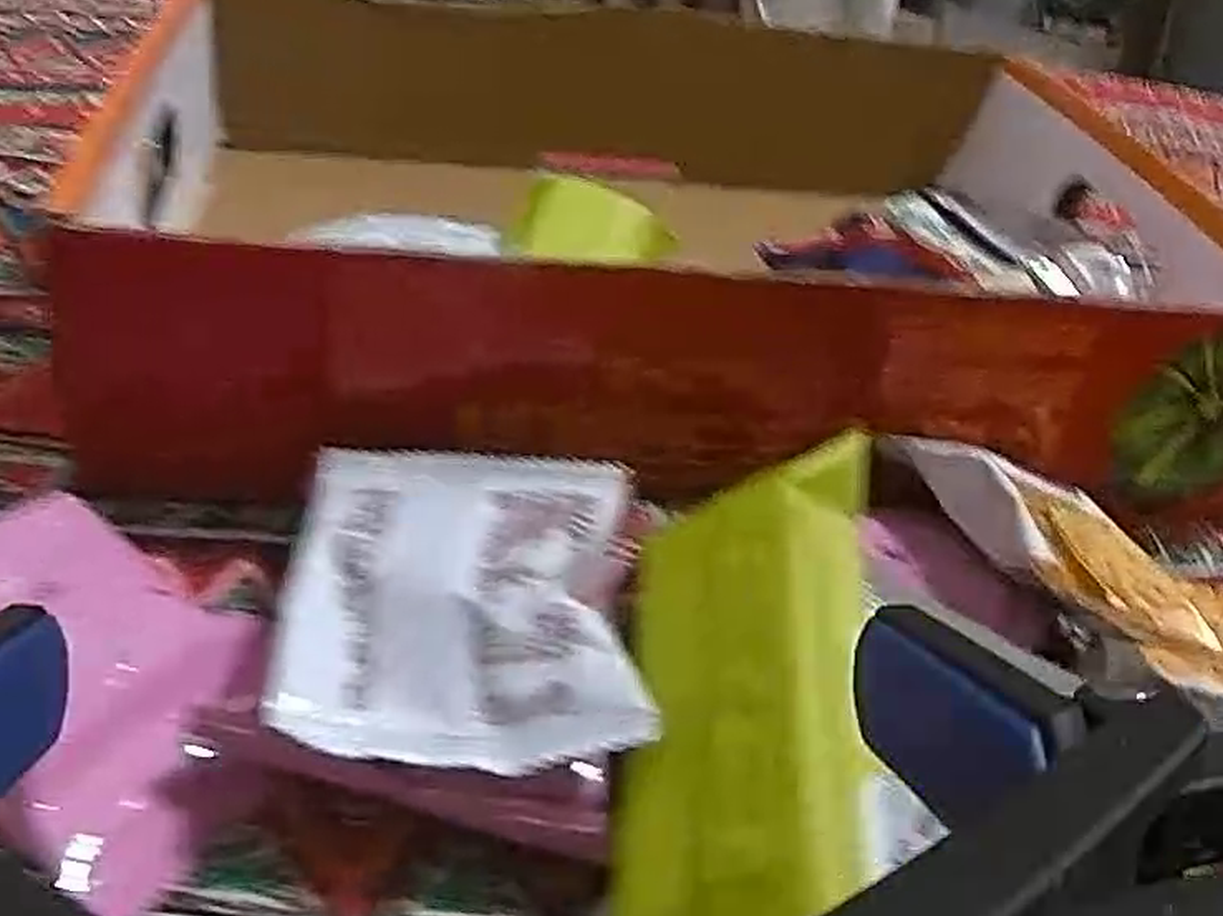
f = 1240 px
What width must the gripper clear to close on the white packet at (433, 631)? Approx. 5.7 centimeters
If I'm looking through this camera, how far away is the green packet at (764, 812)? Approx. 16.4 centimeters
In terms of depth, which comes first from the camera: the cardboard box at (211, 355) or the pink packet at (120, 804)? The pink packet
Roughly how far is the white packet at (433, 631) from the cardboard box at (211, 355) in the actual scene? Approx. 8.3 centimeters
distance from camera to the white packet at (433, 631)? Approx. 20.8 centimeters
